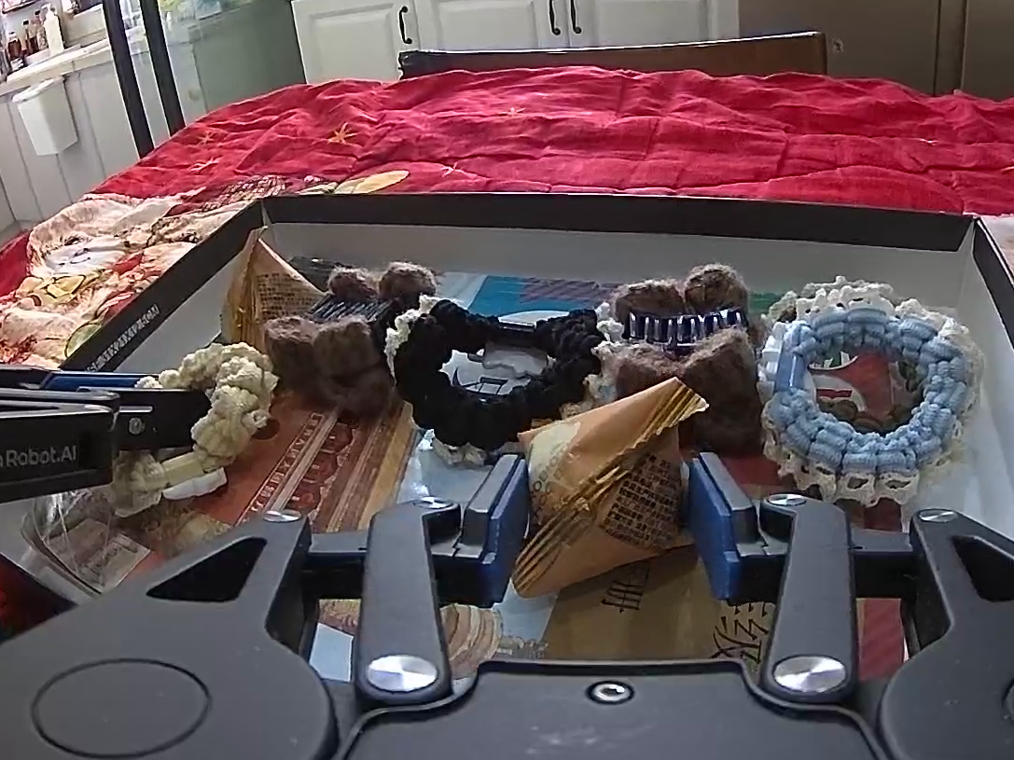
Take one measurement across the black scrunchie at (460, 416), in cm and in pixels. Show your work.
True size ≈ 5.7 cm
Edges: (393, 370), (584, 383)
Size in the image = √((584 − 393)² + (383 − 370)²) = 191 px
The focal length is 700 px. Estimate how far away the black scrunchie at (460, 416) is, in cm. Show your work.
Distance = focal length × true size ÷ size in the image = 700 × 5.7 ÷ 191 = 20.9 cm
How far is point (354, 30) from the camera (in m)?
1.846
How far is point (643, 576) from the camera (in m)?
0.161
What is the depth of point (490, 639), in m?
0.148
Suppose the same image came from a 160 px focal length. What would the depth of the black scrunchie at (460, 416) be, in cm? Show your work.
Distance = focal length × true size ÷ size in the image = 160 × 5.7 ÷ 191 = 4.8 cm
